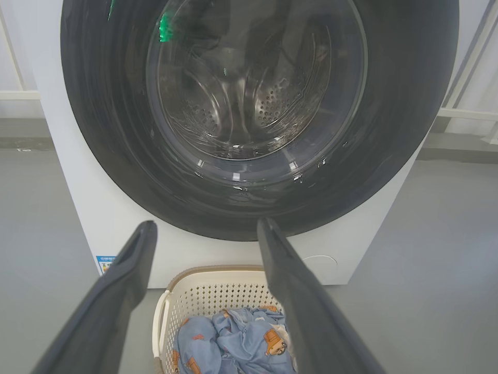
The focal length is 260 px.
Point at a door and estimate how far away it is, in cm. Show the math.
Pixel: (111, 103)
Edges: (76, 120), (432, 120)
Size in the image = 432 - 76 = 356 px
Actual size ≈ 45.2 cm
Distance from the camera = focal length · actual size / size in the image = 260 · 45.2 / 356 = 33.0 cm
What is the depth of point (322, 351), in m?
0.06
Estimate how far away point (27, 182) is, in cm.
89.6
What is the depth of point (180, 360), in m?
0.44
